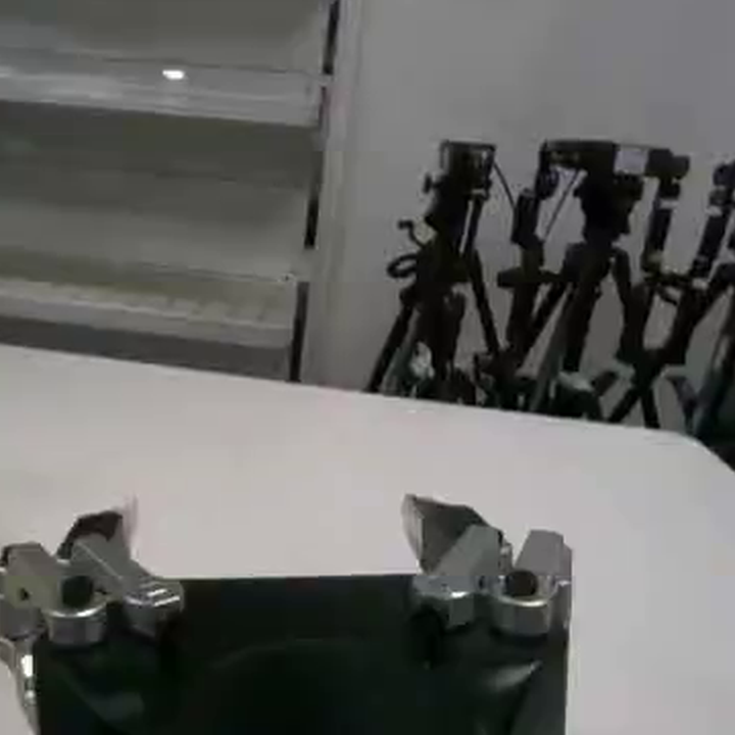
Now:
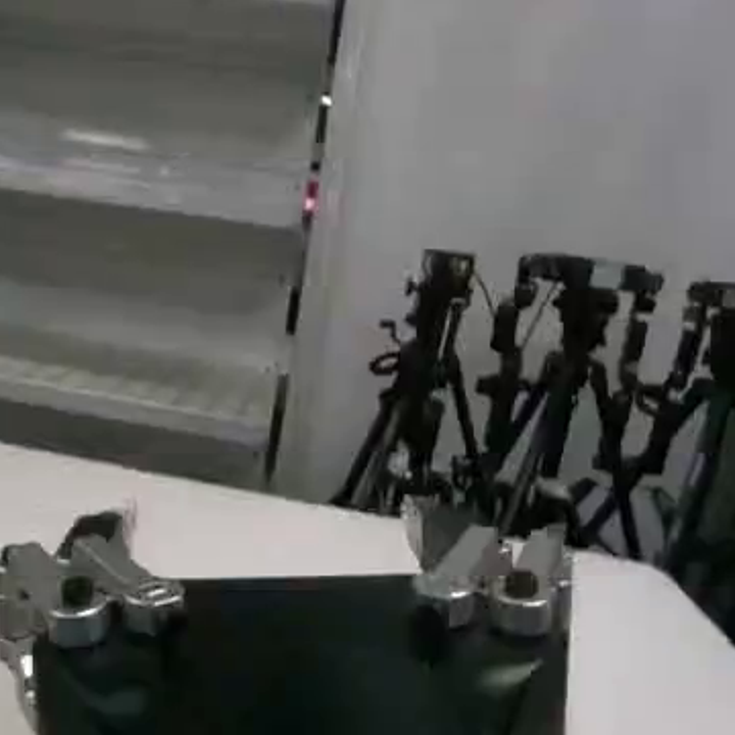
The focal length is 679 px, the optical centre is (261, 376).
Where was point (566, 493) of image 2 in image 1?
[588, 386]
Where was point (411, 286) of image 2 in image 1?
[429, 184]
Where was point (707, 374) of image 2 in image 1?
[733, 258]
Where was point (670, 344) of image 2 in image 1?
[696, 229]
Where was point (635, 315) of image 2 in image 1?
[660, 202]
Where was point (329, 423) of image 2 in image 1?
[348, 330]
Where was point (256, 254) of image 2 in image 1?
[267, 159]
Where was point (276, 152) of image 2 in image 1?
[287, 44]
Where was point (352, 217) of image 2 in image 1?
[363, 116]
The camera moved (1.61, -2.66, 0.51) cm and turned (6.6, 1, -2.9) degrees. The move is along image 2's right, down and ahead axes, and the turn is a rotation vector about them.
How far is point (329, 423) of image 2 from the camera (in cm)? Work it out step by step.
Match in image 1: (348, 330)
Lens distortion: small
Corrected for the turn = (348, 330) rotated by (-6.6, -1, 2.9) degrees = (336, 412)
Shift in y = 412 - 423 = -11 px
Pixels from centre = 412 - 376 = 36 px
Depth = (focal length * move down - pixels from centre * move ahead) / shift = (679 * (-2.66) - 36 * 0.51) / (-11) = (-1806.14 - 18.36) / (-11) = -1824.5 / (-11) = 165.9 cm
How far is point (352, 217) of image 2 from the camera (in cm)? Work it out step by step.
Match in image 1: (363, 116)
Lens distortion: small
Corrected for the turn = (363, 116) rotated by (-6.6, -1, 2.9) degrees = (358, 208)
Shift in y = 208 - 217 = -9 px, too small to triangulate
Estimated depth ~ 157.4 cm
